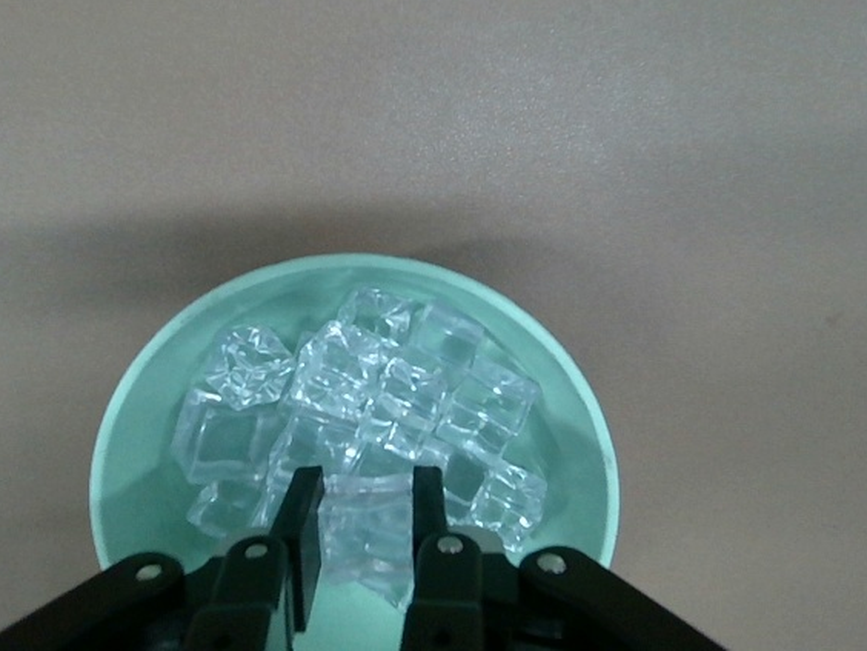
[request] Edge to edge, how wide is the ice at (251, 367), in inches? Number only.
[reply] 0.9
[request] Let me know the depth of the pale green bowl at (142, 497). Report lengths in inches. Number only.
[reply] 6.4
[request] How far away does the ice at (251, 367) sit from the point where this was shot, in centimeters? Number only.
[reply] 17.0
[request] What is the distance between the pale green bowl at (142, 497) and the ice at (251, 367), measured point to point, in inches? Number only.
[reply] 1.8
